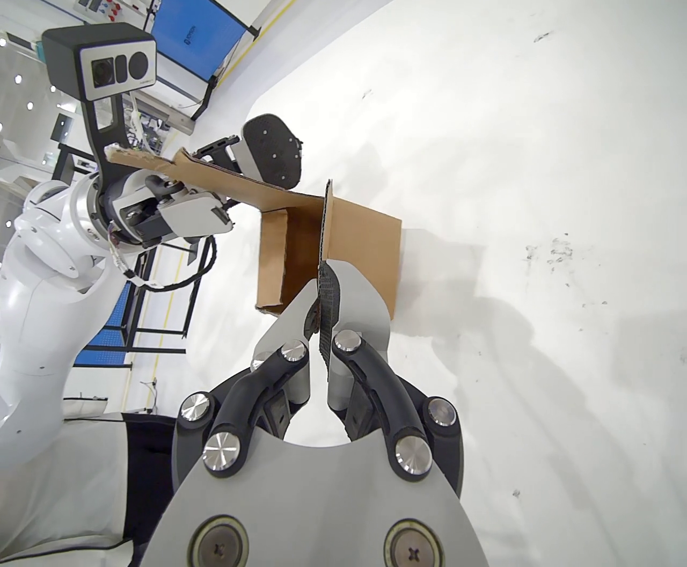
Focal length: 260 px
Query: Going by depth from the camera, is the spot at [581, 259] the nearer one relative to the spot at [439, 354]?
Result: yes
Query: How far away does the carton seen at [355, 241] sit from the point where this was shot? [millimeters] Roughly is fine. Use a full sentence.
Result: The z-distance from the camera to the carton seen at [355, 241] is 173 millimetres.
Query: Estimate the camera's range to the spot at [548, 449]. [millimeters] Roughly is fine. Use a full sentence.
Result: The distance from the camera to the spot at [548, 449] is 131 millimetres.
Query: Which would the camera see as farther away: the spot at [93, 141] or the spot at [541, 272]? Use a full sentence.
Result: Between the spot at [93, 141] and the spot at [541, 272], the object deeper in the scene is the spot at [93, 141].
